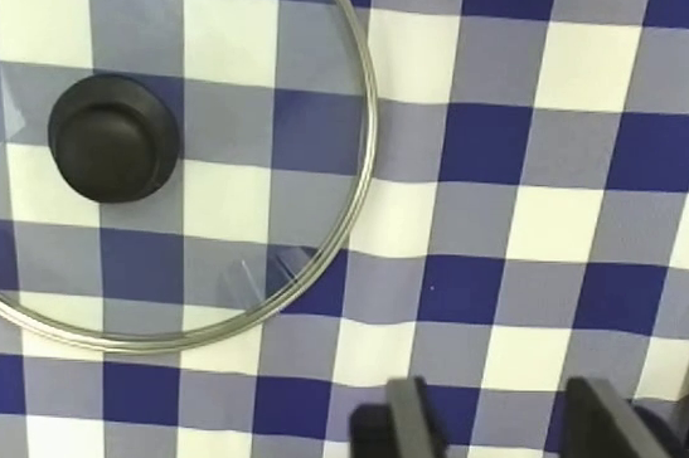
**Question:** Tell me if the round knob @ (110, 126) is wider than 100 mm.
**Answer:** No.

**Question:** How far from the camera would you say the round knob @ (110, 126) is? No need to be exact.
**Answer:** I'd estimate 41 cm.

